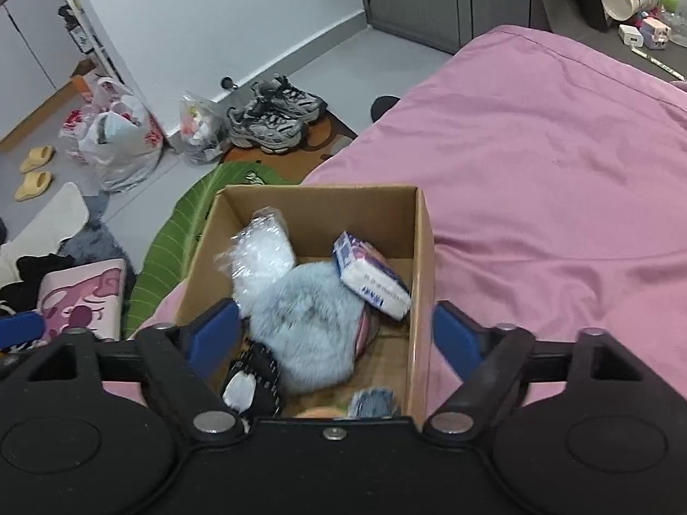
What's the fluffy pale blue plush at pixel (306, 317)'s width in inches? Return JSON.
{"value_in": 2.8}

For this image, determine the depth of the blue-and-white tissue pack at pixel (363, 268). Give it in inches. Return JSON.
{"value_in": 10.2}

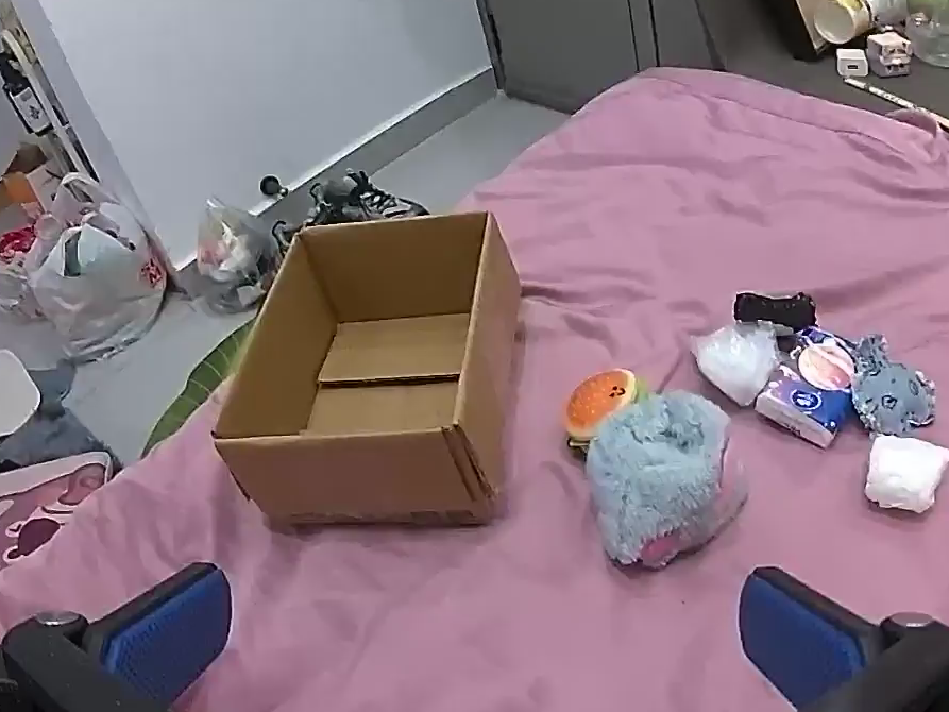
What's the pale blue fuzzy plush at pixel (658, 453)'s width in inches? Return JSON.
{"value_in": 2.8}

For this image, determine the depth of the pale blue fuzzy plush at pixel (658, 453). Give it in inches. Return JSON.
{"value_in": 16.7}

